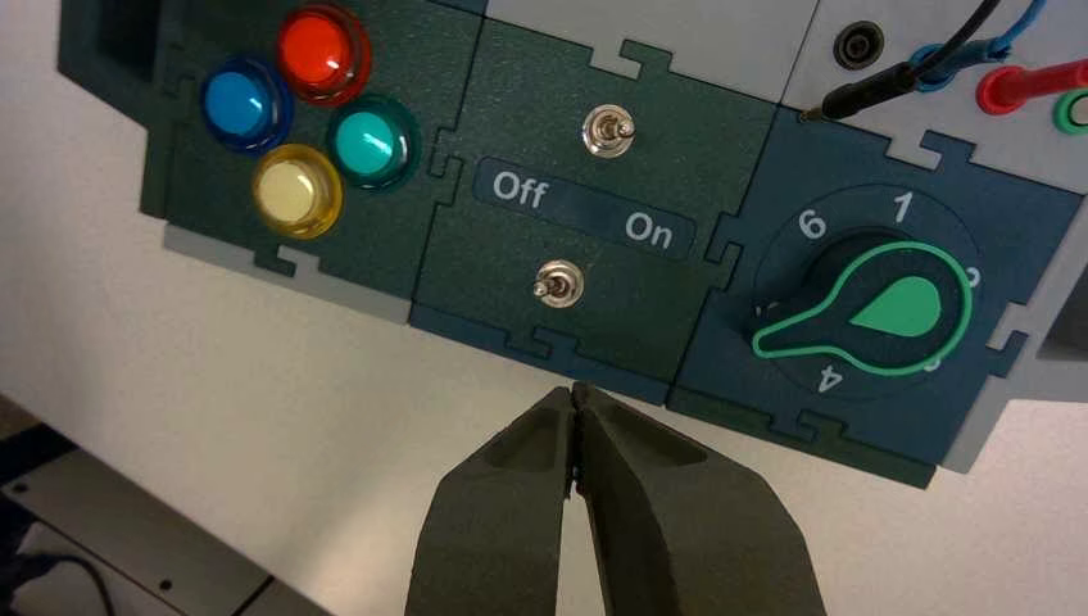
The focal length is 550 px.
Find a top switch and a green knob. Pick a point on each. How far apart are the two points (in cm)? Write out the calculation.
Top switch: at (608, 132), depth: about 18.0 cm
Green knob: at (898, 309), depth: about 16.3 cm
Difference across the image: about 10.3 cm
Depth difference = 18.0 - 16.3 = 1.7 cm
Straight-line distance = sqrt(difference across the image^2 + depth difference^2) = sqrt(10.3^2 + 1.7^2) = 10.4 cm
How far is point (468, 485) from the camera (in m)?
0.081
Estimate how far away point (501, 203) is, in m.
0.189
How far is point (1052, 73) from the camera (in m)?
0.150
